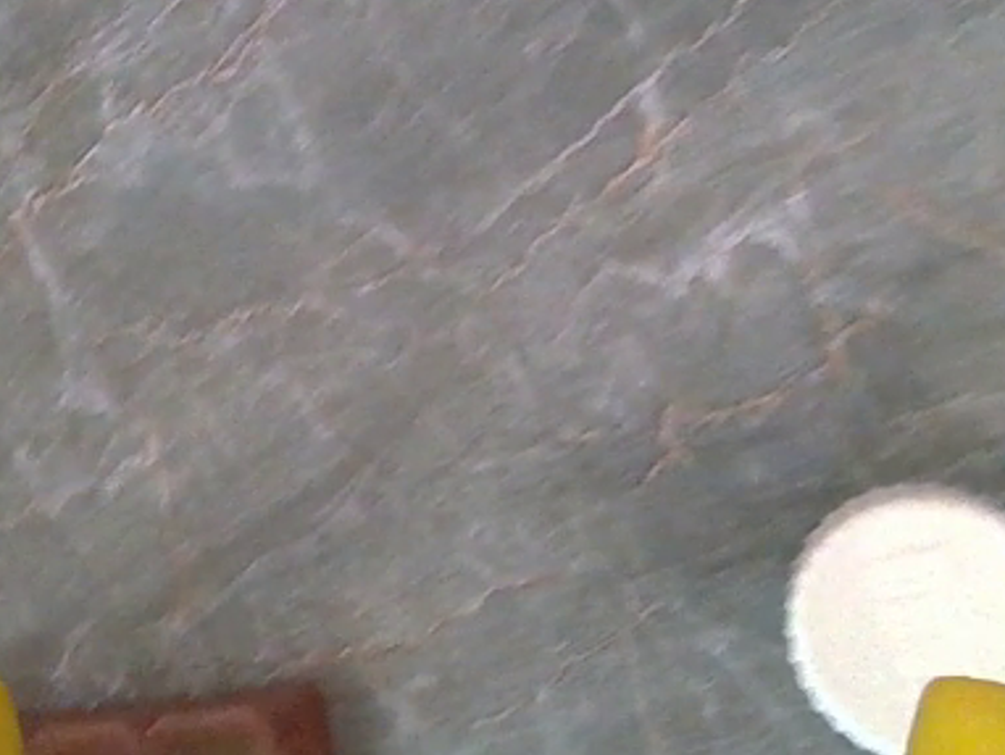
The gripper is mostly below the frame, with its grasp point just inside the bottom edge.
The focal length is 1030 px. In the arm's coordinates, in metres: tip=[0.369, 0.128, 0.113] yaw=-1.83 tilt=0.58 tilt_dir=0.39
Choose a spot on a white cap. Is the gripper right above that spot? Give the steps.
White cap: at (919, 585)
Where the gripper would land: (662, 541)
Gap right in the image ≈ 0.042 m
Gap up in the image ≈ -0.001 m
Image right, in the arm's axes = (cos(yaw), sin(yaw)) = (cos(-1.83), sin(-1.83)) = (-0.256, -0.967)
Image up, in the arm's axes = (-sin(yaw), cos(yaw)) = (0.967, -0.256)
Move = gap right · image right + gap up · image up = 0.042 · (-0.256, -0.967) + (-0.001) · (0.967, -0.256) = (-0.012, -0.040) m
New position = tip + move = (0.369, 0.128) + (-0.012, -0.040) = (0.357, 0.088) m
Distance to move = √((-0.012)² + (-0.040)²) = 0.042 m
Lined up (within 0.02 m)? 0.042 ≥ 0.02, so no
